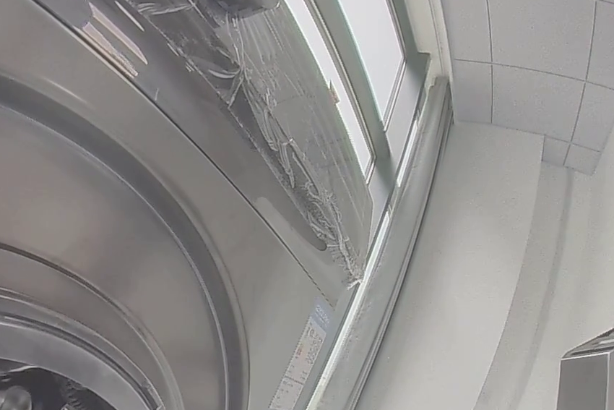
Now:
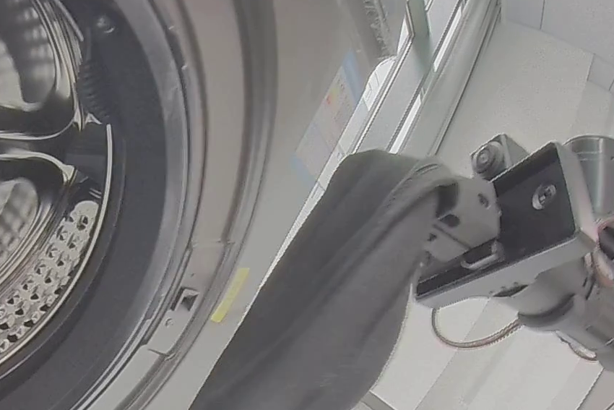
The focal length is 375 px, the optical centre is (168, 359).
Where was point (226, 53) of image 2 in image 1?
[198, 371]
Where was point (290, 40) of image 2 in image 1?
[259, 333]
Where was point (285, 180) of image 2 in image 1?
out of view
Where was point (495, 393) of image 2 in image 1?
out of view
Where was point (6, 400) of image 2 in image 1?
out of view
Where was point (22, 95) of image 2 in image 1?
hidden
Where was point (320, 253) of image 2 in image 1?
moved
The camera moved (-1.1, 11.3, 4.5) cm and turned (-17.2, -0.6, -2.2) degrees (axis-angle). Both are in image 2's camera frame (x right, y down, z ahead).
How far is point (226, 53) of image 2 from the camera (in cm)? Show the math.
In image 1: (198, 371)
Lens distortion: too large to triangulate
Depth by eye ~ 17.3 cm
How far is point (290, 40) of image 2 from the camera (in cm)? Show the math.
In image 1: (259, 333)
Lens distortion: too large to triangulate
Depth by eye ~ 18.5 cm
